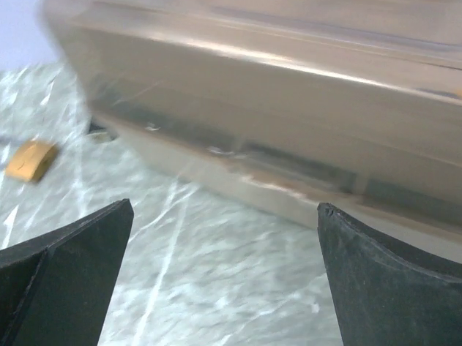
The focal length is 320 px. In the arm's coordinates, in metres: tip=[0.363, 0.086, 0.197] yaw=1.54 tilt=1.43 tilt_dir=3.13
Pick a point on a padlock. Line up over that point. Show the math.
Padlock: pixel (31, 161)
Spot straight below the gripper: (258, 290)
Offset right in the picture ~ -0.284 m
Offset up in the picture ~ 0.161 m
Picture right, in the arm's axes = (cos(yaw), sin(yaw)) = (cos(1.54), sin(1.54)) = (0.031, 1.000)
Picture up, in the arm's axes = (-sin(yaw), cos(yaw)) = (-1.000, 0.031)
Move = offset right * picture right + offset up * picture up = -0.284 * (0.031, 1.000) + 0.161 * (-1.000, 0.031) = (-0.170, -0.279) m
Target = tip + move = (0.363, 0.086) + (-0.170, -0.279) = (0.193, -0.193) m
Distance to move = sqrt((-0.170)**2 + (-0.279)**2) = 0.327 m
Already lined up (within 0.02 m)? 0.327 >= 0.02, so no
